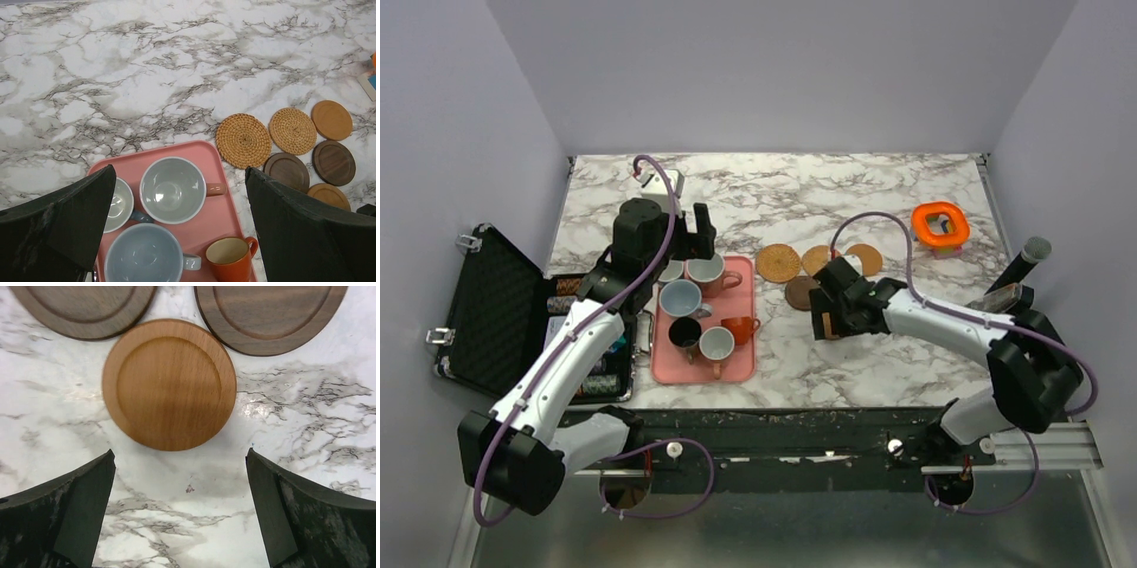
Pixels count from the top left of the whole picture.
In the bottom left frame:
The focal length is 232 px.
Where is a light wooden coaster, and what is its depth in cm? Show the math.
Pixel: (169, 384)
Edges: (121, 337), (217, 433)
Size in pixels = sqrt((217 - 121)^2 + (433 - 337)^2) = 136 px
True size: about 8.9 cm
Distance = focal length * true size / size in pixels = 232 * 8.9 / 136 = 15.2 cm
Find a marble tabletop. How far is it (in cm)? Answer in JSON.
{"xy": [188, 521], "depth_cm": 20.9}
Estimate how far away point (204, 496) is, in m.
0.20
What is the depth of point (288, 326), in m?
0.14
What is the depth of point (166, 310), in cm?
14.1
